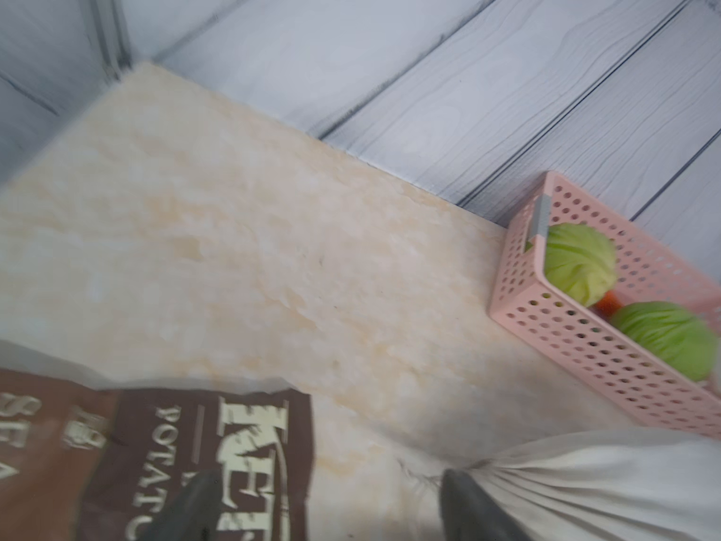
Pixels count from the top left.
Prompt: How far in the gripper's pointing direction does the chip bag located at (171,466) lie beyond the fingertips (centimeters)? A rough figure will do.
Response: 6 centimeters.

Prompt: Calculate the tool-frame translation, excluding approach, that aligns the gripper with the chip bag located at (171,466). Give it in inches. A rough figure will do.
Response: Left 3 inches / down 3 inches.

